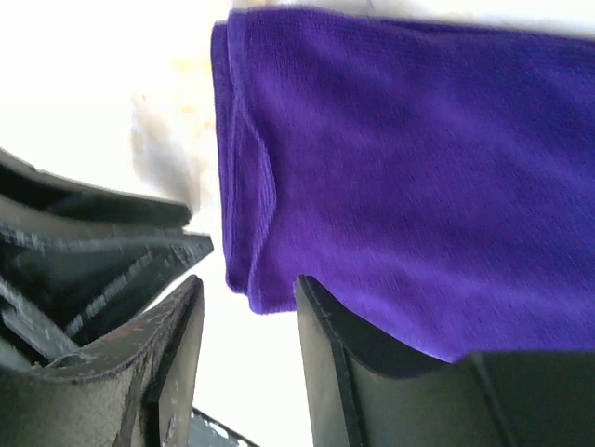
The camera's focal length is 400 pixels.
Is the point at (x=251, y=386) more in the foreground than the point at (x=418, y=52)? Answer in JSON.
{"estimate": false}
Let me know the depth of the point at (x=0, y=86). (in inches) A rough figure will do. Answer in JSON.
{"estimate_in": 9}
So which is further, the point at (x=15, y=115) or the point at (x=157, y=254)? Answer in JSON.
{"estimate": "point at (x=15, y=115)"}
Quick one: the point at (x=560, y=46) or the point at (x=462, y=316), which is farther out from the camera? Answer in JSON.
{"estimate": "point at (x=462, y=316)"}
